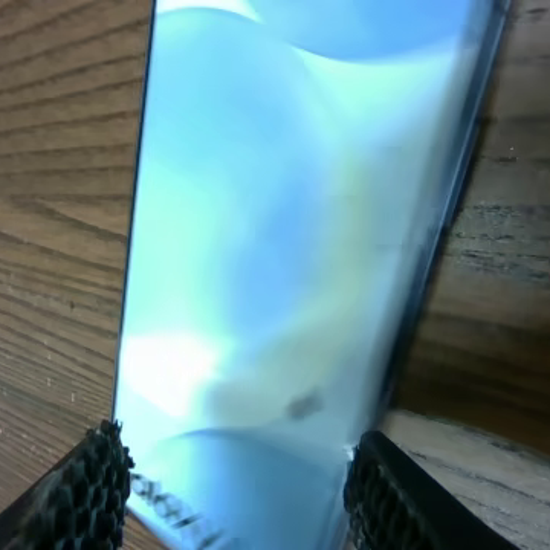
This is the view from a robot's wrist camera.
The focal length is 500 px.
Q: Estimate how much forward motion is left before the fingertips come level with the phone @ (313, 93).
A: About 3.5 cm, forward only.
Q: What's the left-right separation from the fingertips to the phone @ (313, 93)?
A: Around 1.3 cm to the right.
